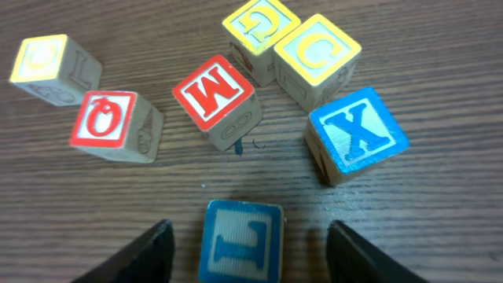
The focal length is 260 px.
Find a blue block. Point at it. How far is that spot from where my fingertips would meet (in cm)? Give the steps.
Where the fingertips would meet: pixel (248, 233), depth ≈ 9.5 cm
Blue block: pixel (241, 250), depth ≈ 9.3 cm
Ahead = object depth - fingertip depth = 9.3 - 9.5 = -0.2 cm
Right of the fingertips ≈ -0.3 cm
Down from the fingertips ≈ 0.5 cm
Straight-line distance = √(ahead² + right² + down²) = √((-0.2)² + (-0.3)² + 0.5²) = 0.6 cm
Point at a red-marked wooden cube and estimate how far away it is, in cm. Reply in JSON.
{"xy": [215, 95], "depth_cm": 11.5}
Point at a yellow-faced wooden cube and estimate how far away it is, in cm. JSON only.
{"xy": [262, 20], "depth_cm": 12.4}
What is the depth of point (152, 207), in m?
0.137
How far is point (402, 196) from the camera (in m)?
0.120
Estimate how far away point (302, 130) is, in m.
0.138
